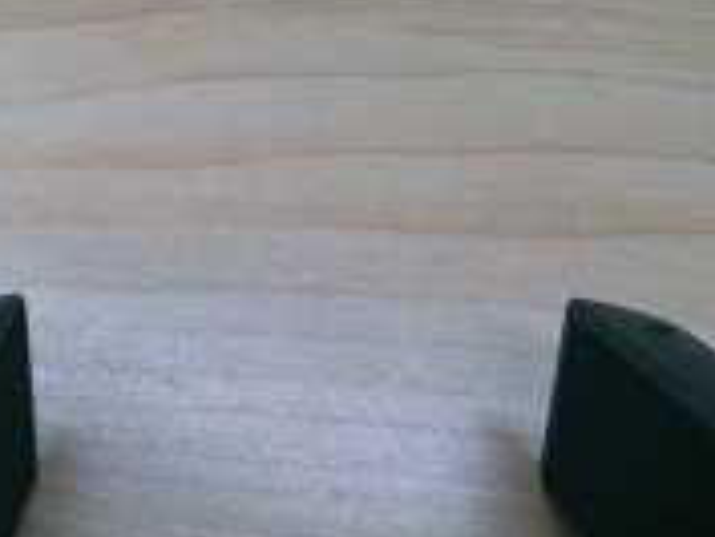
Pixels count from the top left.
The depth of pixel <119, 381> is 10.7 cm.
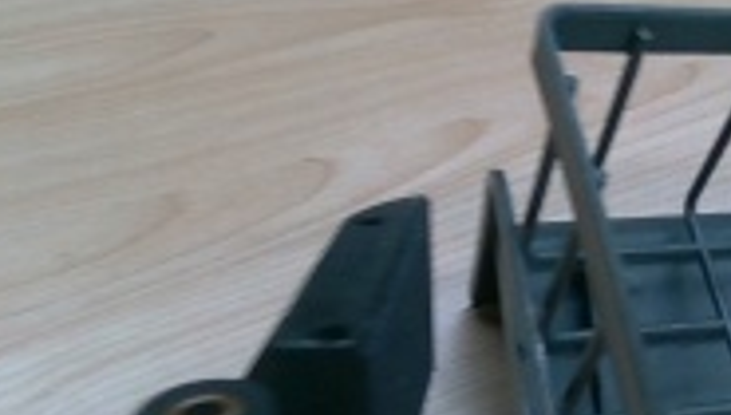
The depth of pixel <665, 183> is 25.9 cm.
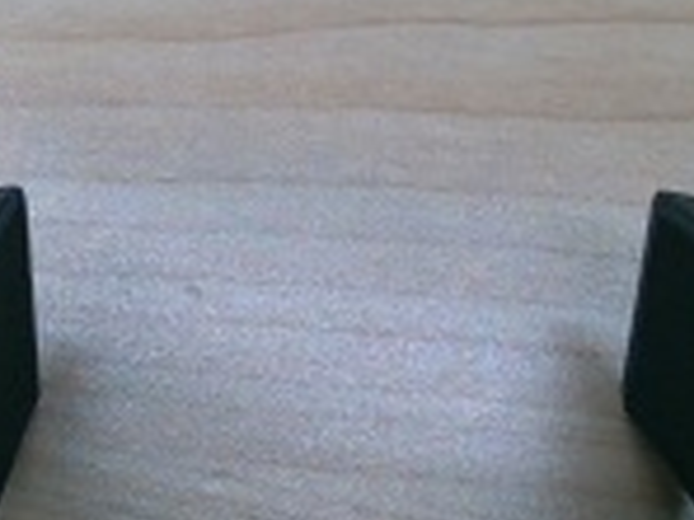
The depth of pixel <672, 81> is 13.0 cm.
